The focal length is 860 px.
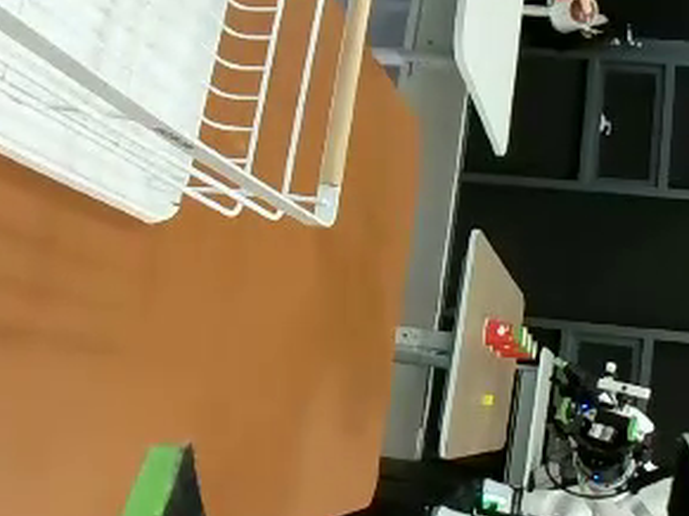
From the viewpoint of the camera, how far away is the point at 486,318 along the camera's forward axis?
7.439 feet

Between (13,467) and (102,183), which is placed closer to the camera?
(13,467)

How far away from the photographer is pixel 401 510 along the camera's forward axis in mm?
2031

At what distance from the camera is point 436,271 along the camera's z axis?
149.63 inches

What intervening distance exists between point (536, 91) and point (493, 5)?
2.669m

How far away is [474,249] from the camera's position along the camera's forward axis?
202.1 centimetres

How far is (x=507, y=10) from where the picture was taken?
5.346 ft

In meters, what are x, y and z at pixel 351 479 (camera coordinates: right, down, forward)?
(0.006, 0.304, 1.154)

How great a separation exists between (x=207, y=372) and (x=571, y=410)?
67.4 cm

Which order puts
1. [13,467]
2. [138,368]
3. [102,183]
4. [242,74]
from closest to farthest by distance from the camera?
[13,467] < [102,183] < [138,368] < [242,74]

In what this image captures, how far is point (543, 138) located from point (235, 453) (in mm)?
3471

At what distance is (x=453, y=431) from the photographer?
2018 mm

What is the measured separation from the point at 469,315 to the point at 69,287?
1.594m

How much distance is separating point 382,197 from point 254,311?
16.15 inches

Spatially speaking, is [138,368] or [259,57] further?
[259,57]

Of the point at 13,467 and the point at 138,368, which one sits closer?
the point at 13,467

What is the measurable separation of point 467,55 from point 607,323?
274.5 centimetres

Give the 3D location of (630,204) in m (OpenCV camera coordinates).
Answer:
(1.330, -0.244, 3.840)

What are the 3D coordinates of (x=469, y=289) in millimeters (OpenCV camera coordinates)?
(295, 76, 2013)

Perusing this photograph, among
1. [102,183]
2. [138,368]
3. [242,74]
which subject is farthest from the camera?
[242,74]

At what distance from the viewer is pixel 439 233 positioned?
3797 millimetres

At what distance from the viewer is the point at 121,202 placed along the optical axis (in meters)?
0.563

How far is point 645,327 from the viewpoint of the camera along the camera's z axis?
374.8cm
